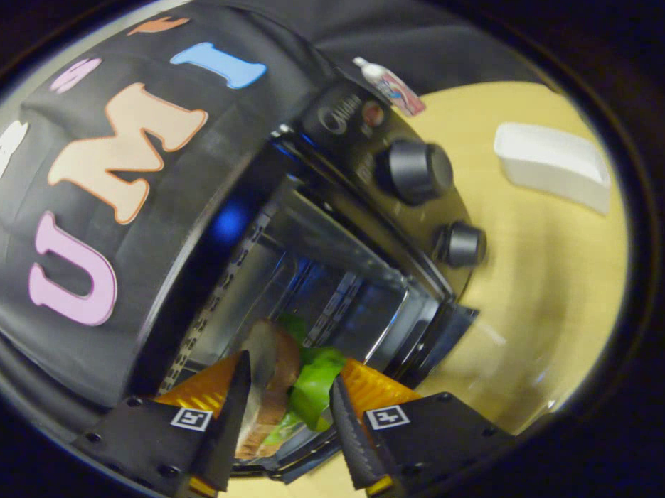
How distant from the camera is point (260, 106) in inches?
18.47

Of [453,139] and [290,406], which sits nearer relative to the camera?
[290,406]

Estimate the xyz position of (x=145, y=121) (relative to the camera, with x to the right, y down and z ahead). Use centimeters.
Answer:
(-40.3, -35.5, 32.0)

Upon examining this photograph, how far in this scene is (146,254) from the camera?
39.2cm

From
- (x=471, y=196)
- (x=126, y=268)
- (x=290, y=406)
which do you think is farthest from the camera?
(x=126, y=268)

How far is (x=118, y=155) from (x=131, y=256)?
27.3 cm

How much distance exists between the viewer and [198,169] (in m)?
0.427

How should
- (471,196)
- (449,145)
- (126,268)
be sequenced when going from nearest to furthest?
(471,196) → (449,145) → (126,268)

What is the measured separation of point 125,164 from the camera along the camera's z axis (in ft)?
1.059

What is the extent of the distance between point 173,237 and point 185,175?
0.162 metres

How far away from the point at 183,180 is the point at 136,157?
13.8 centimetres

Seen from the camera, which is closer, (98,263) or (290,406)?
(290,406)

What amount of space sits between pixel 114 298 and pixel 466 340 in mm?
642

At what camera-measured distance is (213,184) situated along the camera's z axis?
453 millimetres

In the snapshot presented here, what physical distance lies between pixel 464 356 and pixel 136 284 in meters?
0.594

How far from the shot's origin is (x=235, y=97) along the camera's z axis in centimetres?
42.8

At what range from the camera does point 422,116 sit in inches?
15.21

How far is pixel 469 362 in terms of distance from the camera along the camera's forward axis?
127mm

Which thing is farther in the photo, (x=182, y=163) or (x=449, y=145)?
(x=182, y=163)

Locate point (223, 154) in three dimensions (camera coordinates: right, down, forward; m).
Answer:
(-0.238, -0.255, 0.452)

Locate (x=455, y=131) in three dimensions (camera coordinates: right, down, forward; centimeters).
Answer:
(21.0, -21.8, 29.2)

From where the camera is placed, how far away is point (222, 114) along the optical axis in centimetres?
42.4

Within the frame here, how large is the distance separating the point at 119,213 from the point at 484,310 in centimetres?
61.8
